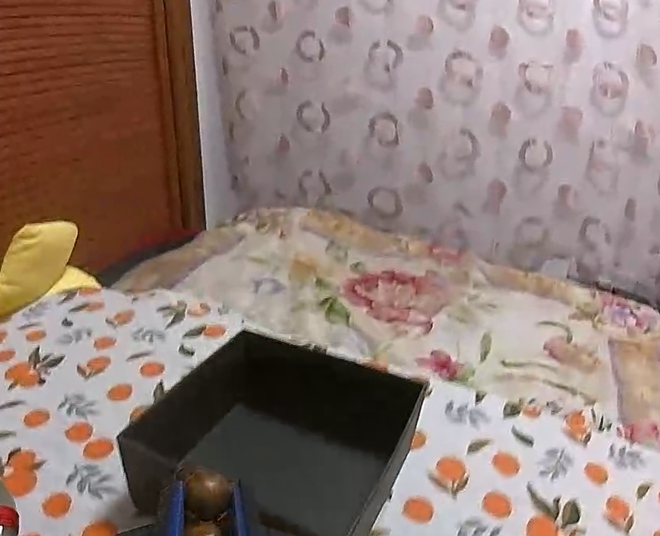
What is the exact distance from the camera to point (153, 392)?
1.123 ft

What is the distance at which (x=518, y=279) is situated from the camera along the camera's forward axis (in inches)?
52.40

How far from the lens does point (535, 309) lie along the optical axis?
3.892 feet

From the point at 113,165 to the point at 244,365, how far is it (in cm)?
99.1

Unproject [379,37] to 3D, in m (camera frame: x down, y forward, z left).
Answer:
(-0.983, 1.943, -0.257)

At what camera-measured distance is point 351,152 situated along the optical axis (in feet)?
7.123

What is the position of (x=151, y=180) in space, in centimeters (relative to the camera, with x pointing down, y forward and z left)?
(-25.3, 128.6, 47.6)

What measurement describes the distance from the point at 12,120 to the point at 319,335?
0.764 m

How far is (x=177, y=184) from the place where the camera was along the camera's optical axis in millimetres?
1396

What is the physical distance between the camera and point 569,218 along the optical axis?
1918 mm

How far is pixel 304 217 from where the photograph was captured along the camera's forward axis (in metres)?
1.499

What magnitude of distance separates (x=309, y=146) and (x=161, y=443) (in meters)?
2.077

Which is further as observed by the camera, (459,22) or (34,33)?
(459,22)

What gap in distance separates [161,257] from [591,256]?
172.2cm

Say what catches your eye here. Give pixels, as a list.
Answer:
- black box [356,513]

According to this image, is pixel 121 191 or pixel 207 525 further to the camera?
pixel 121 191

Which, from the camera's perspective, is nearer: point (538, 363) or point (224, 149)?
point (538, 363)

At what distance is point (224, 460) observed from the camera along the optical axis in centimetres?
28.3
